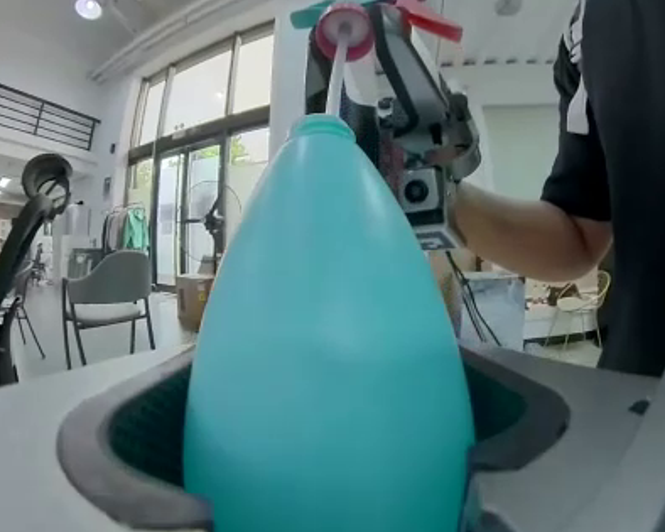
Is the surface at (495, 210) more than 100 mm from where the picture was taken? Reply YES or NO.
YES

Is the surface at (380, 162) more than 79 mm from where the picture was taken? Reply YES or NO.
YES

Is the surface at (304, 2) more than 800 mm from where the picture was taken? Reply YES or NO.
YES

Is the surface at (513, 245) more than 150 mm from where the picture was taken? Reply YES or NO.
YES

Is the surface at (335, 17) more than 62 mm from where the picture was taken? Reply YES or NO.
YES

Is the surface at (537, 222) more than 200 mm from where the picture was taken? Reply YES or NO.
YES

